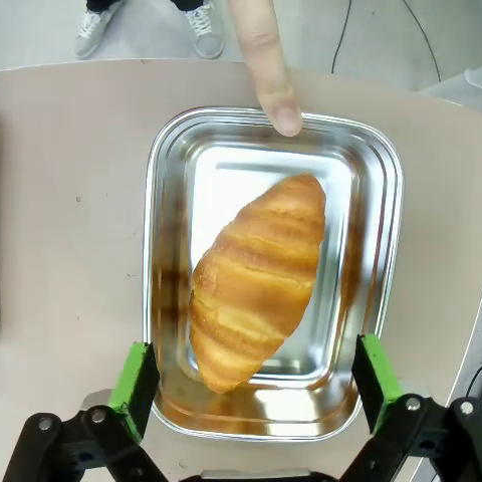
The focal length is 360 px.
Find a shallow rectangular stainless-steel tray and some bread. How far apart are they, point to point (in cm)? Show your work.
Shallow rectangular stainless-steel tray: at (217, 158), depth ≈ 21.7 cm
Bread: at (252, 280), depth ≈ 18.8 cm
Offset in the image plane ≈ 7.4 cm
Depth offset = 21.7 − 18.8 = 2.9 cm
Total distance = √(offset in the image plane² + depth offset²) = √(7.4² + 2.9²) = 7.9 cm
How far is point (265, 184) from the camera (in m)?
0.22
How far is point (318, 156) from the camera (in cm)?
21.6
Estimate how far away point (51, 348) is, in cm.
25.1
